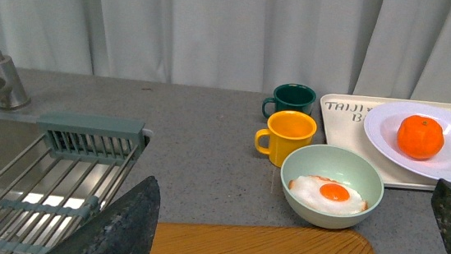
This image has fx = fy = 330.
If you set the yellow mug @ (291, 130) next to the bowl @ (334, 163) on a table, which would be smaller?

yellow mug

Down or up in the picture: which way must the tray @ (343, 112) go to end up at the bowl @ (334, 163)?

down

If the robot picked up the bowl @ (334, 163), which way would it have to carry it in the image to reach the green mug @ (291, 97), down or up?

up

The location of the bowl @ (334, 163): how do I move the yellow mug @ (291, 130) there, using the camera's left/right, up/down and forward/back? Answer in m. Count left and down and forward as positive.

[-0.059, 0.048, -0.050]

